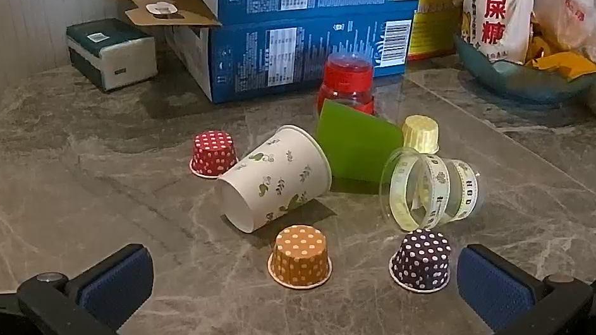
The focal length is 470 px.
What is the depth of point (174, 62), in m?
0.67
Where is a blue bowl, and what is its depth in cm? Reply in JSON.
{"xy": [516, 81], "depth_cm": 57.6}
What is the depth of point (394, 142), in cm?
41.6
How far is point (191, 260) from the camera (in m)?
0.34
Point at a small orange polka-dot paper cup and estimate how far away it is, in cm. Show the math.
Position in the image: (298, 261)
Edge pixels: (299, 225), (299, 289)
Size in the image = 289 - 225 = 64 px
Physical size ≈ 4.7 cm
Depth = focal length * physical size / size in the image = 470 * 4.7 / 64 = 34.5 cm
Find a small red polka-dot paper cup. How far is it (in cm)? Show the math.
Position in the image: (214, 155)
Edge pixels: (213, 131), (213, 178)
Size in the image = 178 - 131 = 47 px
Physical size ≈ 4.5 cm
Depth = focal length * physical size / size in the image = 470 * 4.5 / 47 = 45.0 cm
